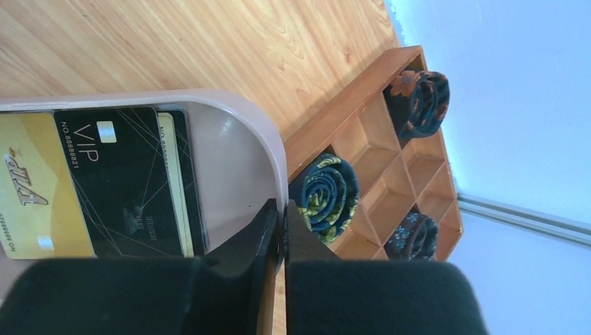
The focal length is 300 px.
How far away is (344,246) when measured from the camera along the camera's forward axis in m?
0.394

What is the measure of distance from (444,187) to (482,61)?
0.184 m

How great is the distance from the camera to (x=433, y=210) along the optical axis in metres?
0.472

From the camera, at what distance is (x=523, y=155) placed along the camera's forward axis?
1.528 feet

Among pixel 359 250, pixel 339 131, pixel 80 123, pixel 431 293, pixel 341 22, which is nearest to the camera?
pixel 431 293

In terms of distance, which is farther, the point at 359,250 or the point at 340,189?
the point at 359,250

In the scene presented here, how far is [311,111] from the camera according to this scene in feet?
1.073

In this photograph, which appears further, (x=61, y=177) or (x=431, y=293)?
(x=61, y=177)

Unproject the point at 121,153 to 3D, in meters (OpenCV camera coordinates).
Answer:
(-0.090, -0.007, 0.154)

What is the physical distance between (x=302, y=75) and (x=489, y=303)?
19.66 inches

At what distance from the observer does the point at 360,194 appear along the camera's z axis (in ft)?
1.112

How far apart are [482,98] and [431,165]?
0.118 m

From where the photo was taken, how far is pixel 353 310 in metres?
0.030

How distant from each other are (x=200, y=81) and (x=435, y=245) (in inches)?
14.42

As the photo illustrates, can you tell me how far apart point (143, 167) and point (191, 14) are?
0.465 feet

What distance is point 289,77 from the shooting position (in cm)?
30.1

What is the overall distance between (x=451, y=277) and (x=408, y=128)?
33.2 cm

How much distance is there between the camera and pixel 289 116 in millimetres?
310

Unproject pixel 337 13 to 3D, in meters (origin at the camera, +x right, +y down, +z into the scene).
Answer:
(0.045, -0.166, 0.324)

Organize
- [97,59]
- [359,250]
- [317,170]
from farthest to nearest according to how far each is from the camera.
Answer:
[359,250]
[317,170]
[97,59]

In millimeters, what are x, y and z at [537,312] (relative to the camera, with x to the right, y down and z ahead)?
(378, 227, 474)

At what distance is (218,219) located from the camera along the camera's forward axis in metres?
0.172

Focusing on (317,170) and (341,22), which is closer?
(317,170)
